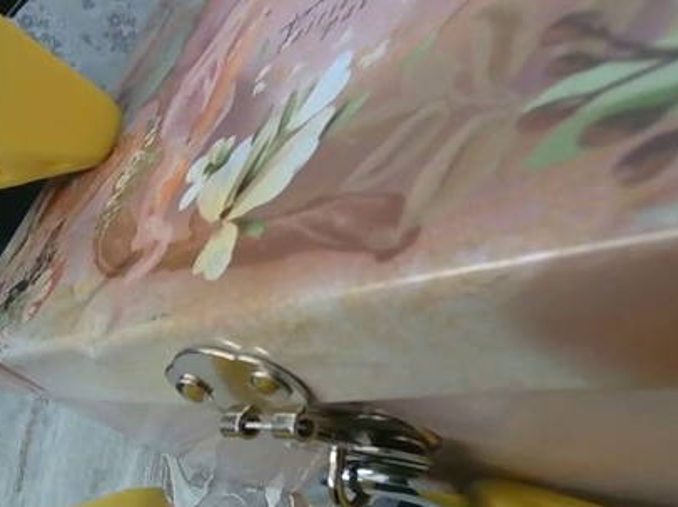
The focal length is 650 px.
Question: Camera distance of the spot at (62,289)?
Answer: 107 millimetres

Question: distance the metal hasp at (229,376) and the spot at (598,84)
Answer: 46 millimetres

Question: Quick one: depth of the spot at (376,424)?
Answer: 76 millimetres

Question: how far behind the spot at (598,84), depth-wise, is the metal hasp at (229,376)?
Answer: 27 millimetres

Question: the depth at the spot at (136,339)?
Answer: 77 millimetres

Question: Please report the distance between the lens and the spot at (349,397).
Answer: 67 millimetres

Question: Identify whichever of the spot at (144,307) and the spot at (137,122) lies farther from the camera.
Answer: the spot at (137,122)

